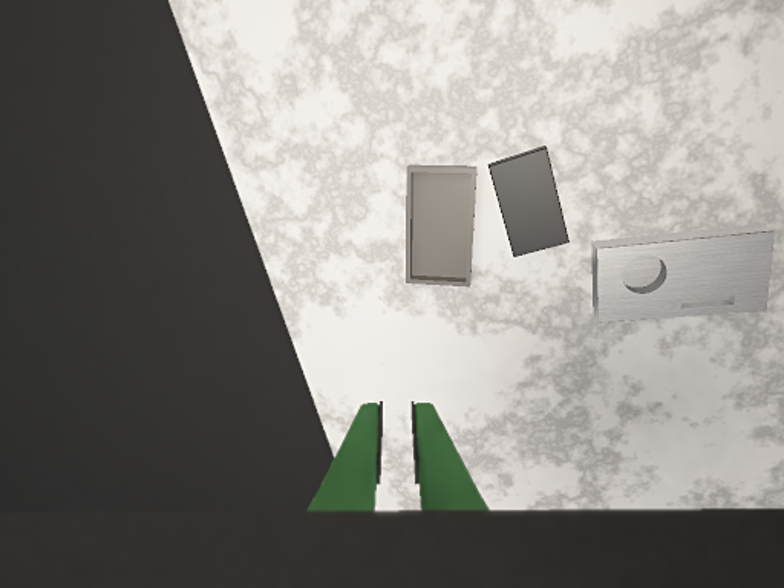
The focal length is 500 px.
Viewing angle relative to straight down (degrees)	24
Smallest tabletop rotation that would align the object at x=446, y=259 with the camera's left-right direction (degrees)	90
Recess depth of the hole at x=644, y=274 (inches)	0.4
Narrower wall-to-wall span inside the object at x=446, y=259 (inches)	1.4
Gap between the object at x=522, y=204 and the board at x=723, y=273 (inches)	0.6
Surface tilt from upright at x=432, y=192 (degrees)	90
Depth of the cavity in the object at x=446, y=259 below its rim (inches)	0.3
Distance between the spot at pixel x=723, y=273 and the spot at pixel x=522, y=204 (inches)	4.7
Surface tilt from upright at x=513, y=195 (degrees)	90
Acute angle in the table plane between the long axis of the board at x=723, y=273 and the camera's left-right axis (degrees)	9
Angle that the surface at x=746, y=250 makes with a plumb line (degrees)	90
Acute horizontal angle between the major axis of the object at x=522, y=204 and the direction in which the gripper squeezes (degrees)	71
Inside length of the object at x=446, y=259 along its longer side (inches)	2.7
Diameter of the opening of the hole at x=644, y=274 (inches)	0.9
